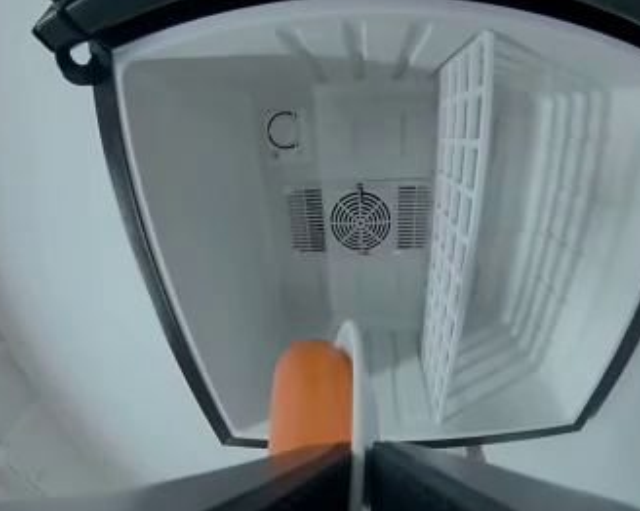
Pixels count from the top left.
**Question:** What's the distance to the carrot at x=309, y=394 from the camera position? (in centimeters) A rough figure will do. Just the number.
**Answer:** 13

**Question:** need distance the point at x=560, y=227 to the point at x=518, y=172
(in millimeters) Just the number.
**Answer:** 95

